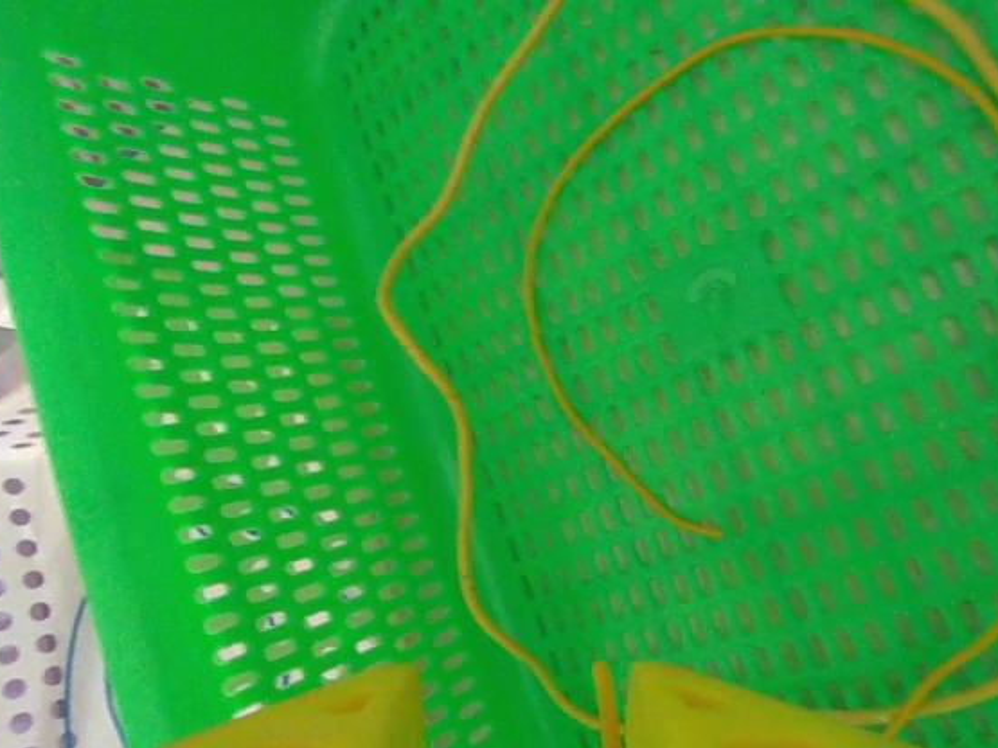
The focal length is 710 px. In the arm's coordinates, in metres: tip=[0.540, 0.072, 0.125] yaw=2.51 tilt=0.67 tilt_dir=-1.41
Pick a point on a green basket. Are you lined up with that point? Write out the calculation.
Green basket: at (774, 261)
Going straight down, the gripper lands at: (714, 569)
Offset right in the picture ≈ 0.016 m
Offset up in the picture ≈ 0.075 m
Picture right, in the arm's axes = (cos(yaw), sin(yaw)) = (cos(2.51), sin(2.51)) = (-0.807, 0.590)
Picture up, in the arm's axes = (-sin(yaw), cos(yaw)) = (-0.590, -0.807)
Move = offset right × picture right + offset up × picture up = 0.016 × (-0.807, 0.590) + 0.075 × (-0.590, -0.807) = (-0.057, -0.051) m
Goal = tip + move = (0.540, 0.072) + (-0.057, -0.051) = (0.483, 0.021) m
Distance to move = √((-0.057)² + (-0.051)²) = 0.076 m
Lined up (within 0.02 m)? 0.076 ≥ 0.02, so no
